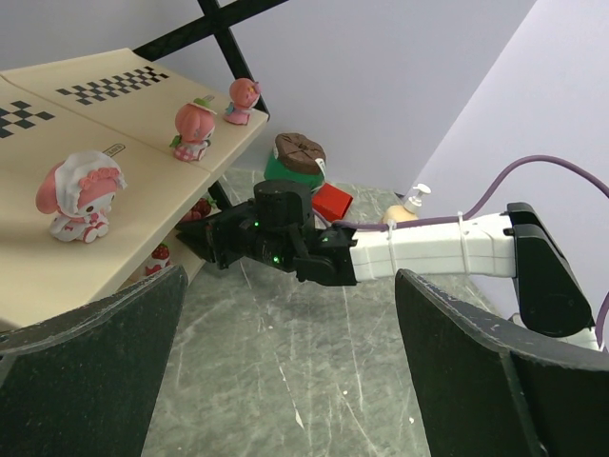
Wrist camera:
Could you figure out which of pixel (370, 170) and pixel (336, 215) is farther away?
Pixel (370, 170).

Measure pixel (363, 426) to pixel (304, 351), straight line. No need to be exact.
0.13 meters.

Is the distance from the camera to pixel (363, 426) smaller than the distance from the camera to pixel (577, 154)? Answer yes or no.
Yes.

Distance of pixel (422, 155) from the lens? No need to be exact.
1.10 meters.

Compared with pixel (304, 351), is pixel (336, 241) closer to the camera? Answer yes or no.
Yes.

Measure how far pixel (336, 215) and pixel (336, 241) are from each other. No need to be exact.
0.40 meters.

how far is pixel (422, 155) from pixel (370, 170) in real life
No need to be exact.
0.17 meters.

